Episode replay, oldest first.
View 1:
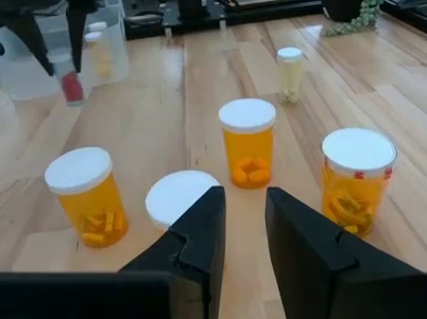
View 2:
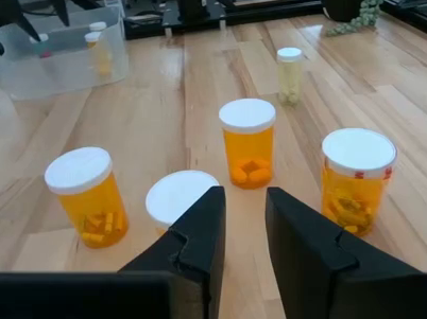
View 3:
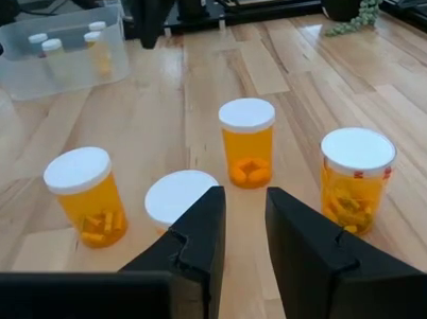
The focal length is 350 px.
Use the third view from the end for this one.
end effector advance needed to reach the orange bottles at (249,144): 15.7 centimeters
